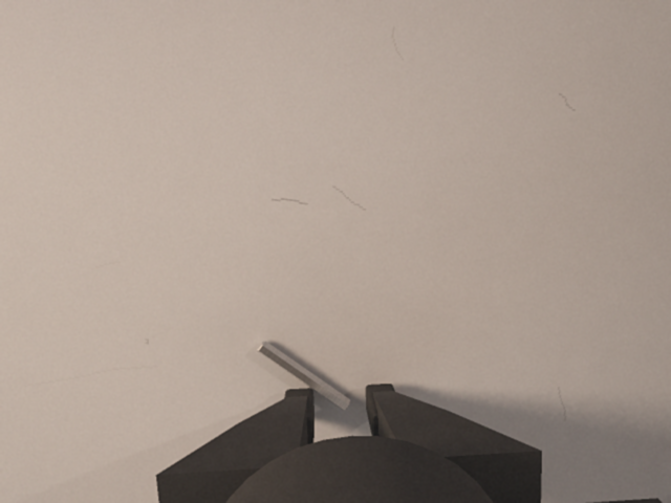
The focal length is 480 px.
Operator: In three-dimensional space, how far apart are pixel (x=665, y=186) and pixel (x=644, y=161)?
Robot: 11 millimeters
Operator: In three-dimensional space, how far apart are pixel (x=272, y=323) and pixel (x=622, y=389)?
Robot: 122 millimeters
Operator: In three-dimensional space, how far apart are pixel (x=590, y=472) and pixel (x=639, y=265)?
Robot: 74 millimeters
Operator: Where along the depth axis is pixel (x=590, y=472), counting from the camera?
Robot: 168 millimeters
